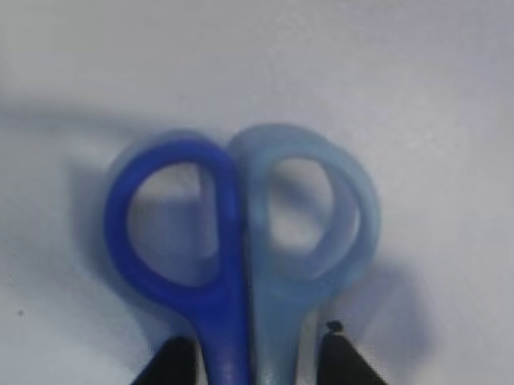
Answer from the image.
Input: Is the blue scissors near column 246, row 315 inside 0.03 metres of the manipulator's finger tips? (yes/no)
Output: Yes.
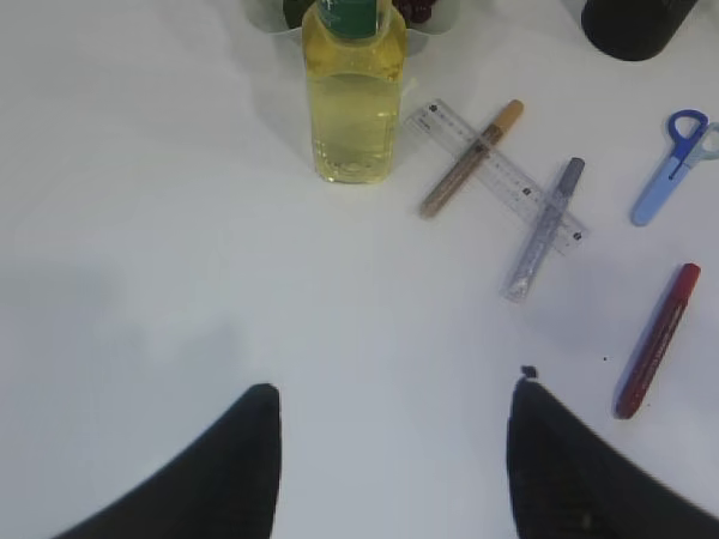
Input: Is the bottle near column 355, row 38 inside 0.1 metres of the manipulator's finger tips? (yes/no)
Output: No.
